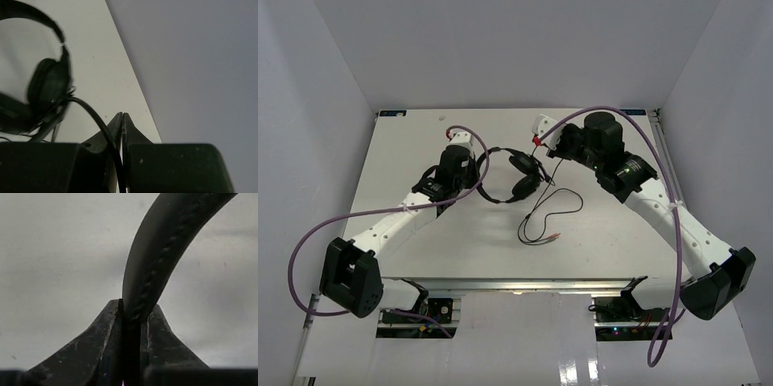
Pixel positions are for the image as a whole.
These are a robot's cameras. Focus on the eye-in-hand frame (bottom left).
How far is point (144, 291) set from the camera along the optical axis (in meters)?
0.119

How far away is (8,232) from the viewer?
0.295 metres

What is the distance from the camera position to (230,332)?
319 mm

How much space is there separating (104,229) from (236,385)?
0.281m

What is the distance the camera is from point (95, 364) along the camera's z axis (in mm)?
84

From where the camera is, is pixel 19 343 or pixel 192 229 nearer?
pixel 192 229

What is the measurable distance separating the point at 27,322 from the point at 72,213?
0.095 meters

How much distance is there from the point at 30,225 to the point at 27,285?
0.158ft

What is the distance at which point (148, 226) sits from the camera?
121 mm

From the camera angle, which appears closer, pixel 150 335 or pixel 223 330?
pixel 150 335

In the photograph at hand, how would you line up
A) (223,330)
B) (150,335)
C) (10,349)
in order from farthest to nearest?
(223,330) → (10,349) → (150,335)

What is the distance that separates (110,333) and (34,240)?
0.694 ft

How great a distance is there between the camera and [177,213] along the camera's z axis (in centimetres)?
11.0

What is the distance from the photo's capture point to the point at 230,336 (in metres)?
0.319

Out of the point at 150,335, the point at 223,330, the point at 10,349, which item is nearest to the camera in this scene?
the point at 150,335

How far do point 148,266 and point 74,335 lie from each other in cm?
19.6

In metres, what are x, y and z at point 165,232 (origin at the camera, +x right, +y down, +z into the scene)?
(0.011, -0.017, 0.112)

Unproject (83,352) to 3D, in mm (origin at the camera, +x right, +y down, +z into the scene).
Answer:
(-11, 16, 93)

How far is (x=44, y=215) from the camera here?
30.0cm

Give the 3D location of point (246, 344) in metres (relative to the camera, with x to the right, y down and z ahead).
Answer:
(0.103, 0.048, 0.321)

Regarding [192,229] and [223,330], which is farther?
[223,330]

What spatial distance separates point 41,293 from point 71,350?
0.210 metres

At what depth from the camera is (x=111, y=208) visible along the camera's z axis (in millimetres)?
308
